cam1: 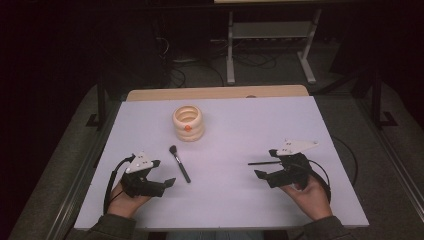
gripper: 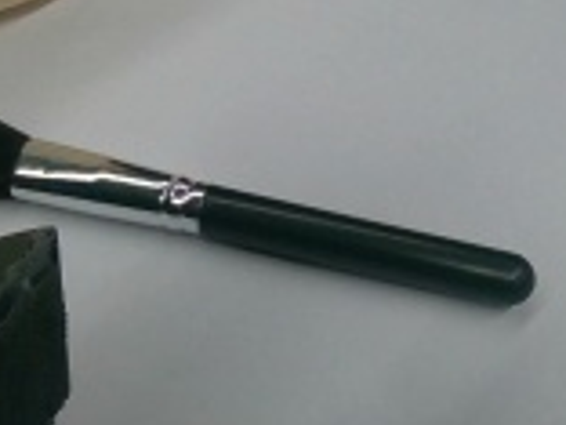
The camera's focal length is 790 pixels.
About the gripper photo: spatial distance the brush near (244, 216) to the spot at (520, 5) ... 0.112 metres
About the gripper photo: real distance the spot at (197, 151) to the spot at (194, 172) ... 0.007 metres
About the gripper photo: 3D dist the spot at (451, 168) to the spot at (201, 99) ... 0.067 metres
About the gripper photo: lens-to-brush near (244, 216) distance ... 0.176 metres
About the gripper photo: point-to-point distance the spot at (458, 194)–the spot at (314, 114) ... 0.043 metres
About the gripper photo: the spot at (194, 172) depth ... 0.193 metres
